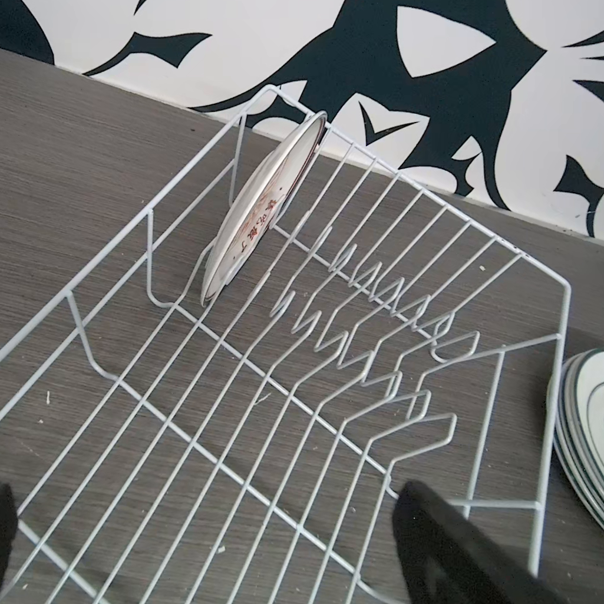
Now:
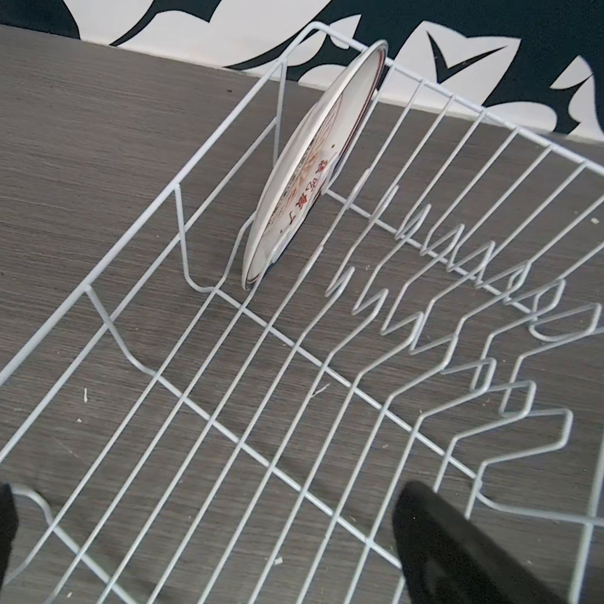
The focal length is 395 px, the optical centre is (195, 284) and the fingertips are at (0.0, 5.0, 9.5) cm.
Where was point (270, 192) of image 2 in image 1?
[230, 223]
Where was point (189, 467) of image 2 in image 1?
[144, 466]
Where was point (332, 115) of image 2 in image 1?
[283, 164]
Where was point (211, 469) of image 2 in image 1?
[164, 468]
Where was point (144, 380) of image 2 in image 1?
[105, 385]
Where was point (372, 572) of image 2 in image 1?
[301, 557]
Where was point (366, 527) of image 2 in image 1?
[297, 518]
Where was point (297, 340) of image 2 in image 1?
[245, 354]
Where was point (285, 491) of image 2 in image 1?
[229, 487]
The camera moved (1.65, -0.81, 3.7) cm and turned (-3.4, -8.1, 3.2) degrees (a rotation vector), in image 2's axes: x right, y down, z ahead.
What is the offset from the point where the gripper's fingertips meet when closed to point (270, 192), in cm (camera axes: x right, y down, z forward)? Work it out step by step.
Same point in image 1: (230, 223)
Lens distortion: small
Corrected for the turn = (230, 223) rotated by (3.4, 8.1, -3.2) degrees = (284, 194)
Disparity in x = 284 - 270 = 14 px
Pixels from centre = 284 - 195 = 89 px
Depth = (focal length * move right - pixels from centre * move ahead) / disparity = (395 * 1.65 - 89 * 3.7) / 14 = (651.75 - 329.3) / 14 = 322.45 / 14 = 23.0 cm
Right of the camera: about 4.4 cm
Down from the camera: about -5.1 cm
From the fingertips = (right, down, depth) - fingertips = (4.4, -5.1, 23.0) - (0.0, 5.0, 9.5) = (4.4, -10.1, 13.5) cm
Would closing now pinch that exact spot? no
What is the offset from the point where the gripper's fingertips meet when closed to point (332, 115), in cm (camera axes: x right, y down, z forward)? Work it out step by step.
Same point in image 1: (283, 164)
Lens distortion: small, but non-square pixels can throw off triangulation
Depth by eye: about 22.1 cm
Right of the camera: about 7.6 cm
Down from the camera: about -8.8 cm
From the fingertips = (right, down, depth) - fingertips = (7.6, -8.8, 22.1) - (0.0, 5.0, 9.5) = (7.6, -13.8, 12.6) cm
Would closing now pinch that exact spot? no
